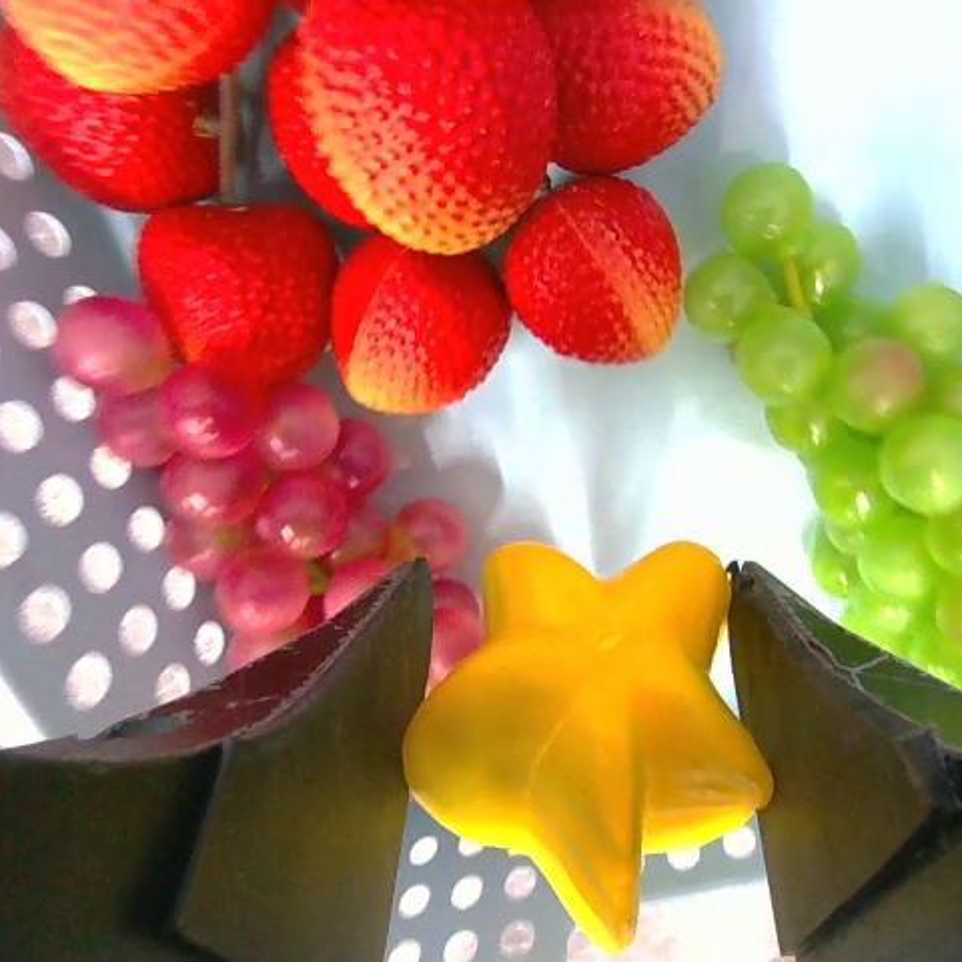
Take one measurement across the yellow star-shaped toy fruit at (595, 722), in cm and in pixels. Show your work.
Actual span ≈ 5.4 cm
Edges: (498, 847), (718, 564)
Span in pixels = √((718 − 498)² + (847 − 564)²) = 358 px
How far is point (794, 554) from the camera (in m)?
0.207
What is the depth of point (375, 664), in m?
0.100
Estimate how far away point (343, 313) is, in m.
0.147
